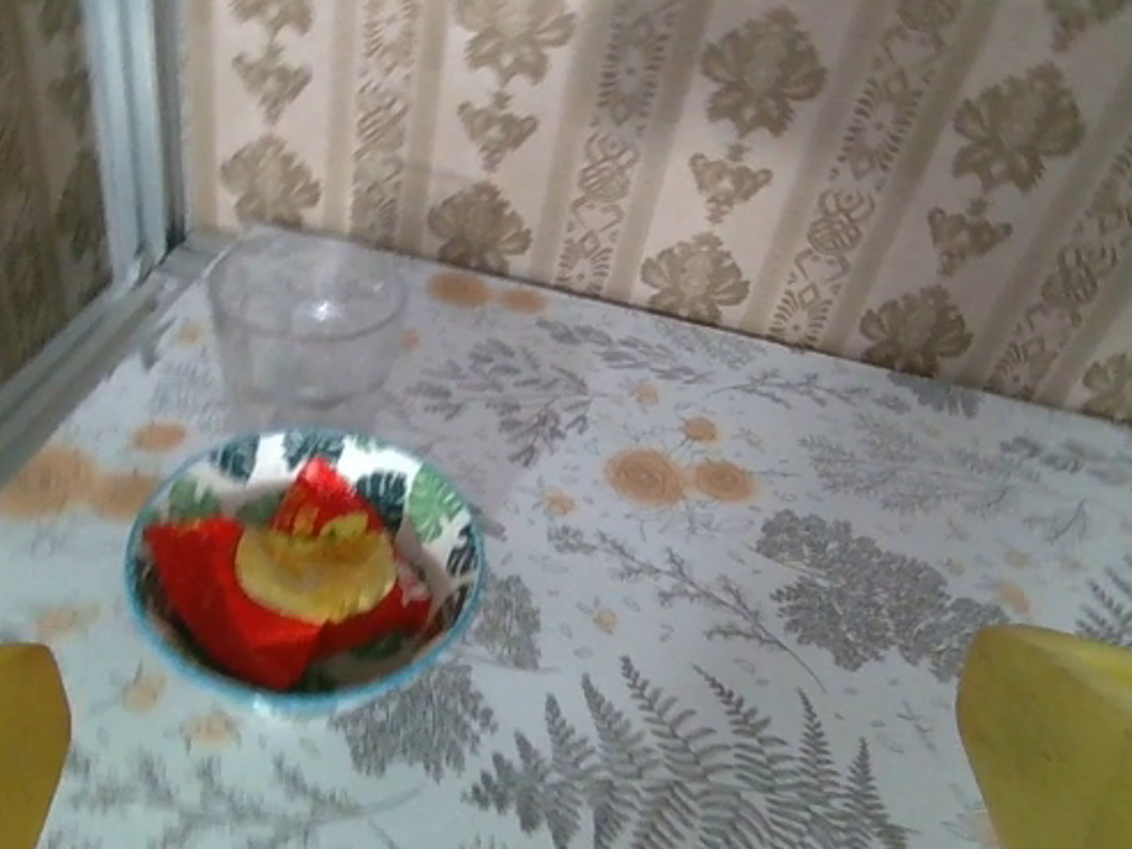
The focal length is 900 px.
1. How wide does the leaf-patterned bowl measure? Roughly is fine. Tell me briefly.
Measured across, the leaf-patterned bowl comes to 12 cm.
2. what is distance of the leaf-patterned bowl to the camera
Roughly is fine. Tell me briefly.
From the lens, the leaf-patterned bowl is about 35 cm away.
